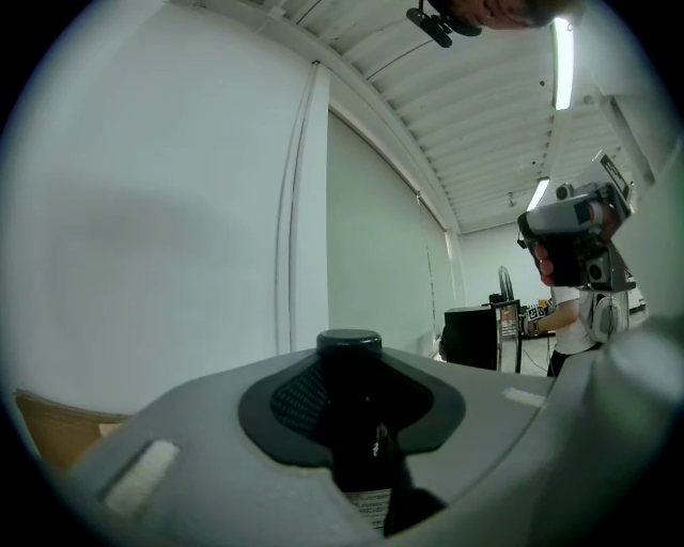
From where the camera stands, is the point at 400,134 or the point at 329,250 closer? point at 329,250
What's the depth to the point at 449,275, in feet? 9.7
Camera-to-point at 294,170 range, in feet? 1.3
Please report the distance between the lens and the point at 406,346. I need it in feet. 3.7
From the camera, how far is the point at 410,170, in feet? 5.6
